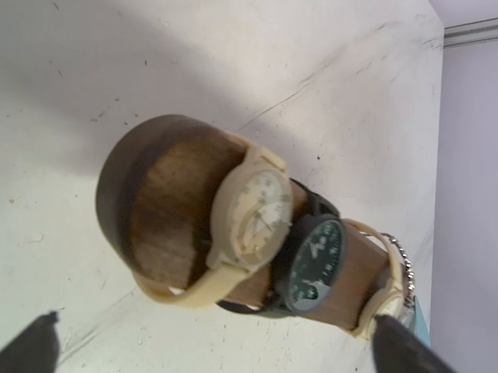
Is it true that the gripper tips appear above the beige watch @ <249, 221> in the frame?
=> No.
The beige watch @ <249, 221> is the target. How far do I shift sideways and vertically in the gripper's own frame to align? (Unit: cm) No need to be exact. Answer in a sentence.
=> In the gripper's frame, pointing the fingers straight at the beige watch @ <249, 221> calls for a shift of 1 centimetre right and 2 centimetres up.
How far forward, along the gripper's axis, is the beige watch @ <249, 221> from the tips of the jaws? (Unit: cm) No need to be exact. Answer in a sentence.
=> Measured along the approach axis, the fingertips are short of the beige watch @ <249, 221> by 2 centimetres.
